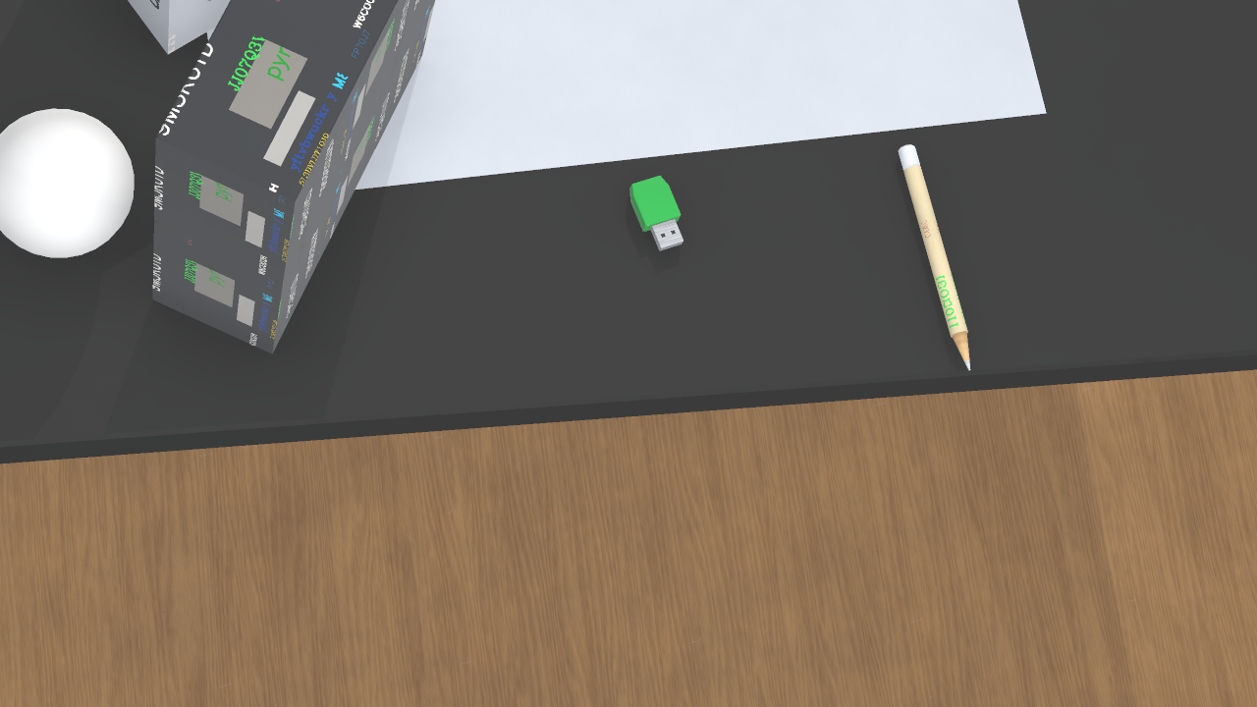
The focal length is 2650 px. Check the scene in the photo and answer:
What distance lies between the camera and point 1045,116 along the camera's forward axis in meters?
1.324

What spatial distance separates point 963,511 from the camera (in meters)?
2.119

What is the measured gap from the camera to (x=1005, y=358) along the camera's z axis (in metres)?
1.277

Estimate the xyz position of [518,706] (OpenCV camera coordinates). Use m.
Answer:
(-0.084, 0.267, 2.004)

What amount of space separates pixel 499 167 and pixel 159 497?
32.49 inches

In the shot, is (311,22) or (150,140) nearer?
(311,22)

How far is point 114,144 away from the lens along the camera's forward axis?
1176 mm

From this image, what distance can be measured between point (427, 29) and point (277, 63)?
0.196m

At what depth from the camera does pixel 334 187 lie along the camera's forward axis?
45.45 inches

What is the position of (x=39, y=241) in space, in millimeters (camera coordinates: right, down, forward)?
(-259, -50, 1168)

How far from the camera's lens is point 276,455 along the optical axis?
2.035 m

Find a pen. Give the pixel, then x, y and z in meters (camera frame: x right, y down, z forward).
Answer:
(935, 249), at (0.148, -0.050, 1.280)

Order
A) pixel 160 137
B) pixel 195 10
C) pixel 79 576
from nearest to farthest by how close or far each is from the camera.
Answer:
1. pixel 160 137
2. pixel 195 10
3. pixel 79 576

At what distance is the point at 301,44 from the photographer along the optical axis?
106.2cm

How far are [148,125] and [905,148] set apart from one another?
0.364 meters

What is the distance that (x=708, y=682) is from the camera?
80.16 inches

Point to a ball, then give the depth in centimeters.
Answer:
(62, 183), 115.5 centimeters

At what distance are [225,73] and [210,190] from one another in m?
0.048

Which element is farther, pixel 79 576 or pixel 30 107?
pixel 79 576
